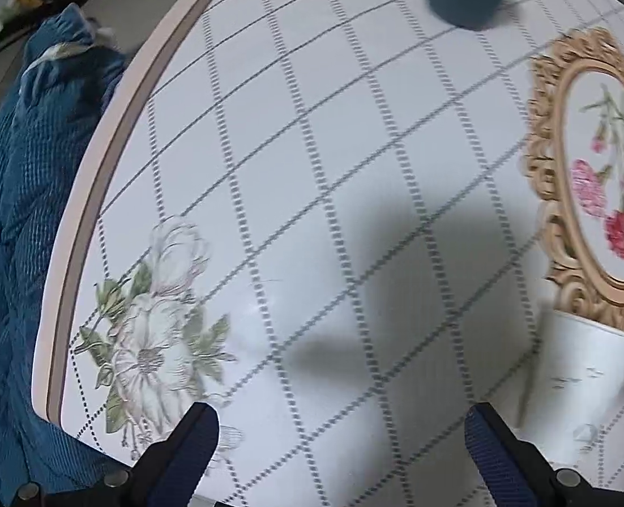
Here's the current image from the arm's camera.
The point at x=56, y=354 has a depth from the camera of 26.0 centimetres.
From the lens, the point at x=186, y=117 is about 29.8 centimetres away.
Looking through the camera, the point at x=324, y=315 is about 26.3 centimetres away.
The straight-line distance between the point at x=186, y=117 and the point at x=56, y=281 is 19.6 centimetres.
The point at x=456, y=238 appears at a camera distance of 26.4 centimetres.
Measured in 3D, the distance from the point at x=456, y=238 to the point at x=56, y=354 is 37.8 centimetres.
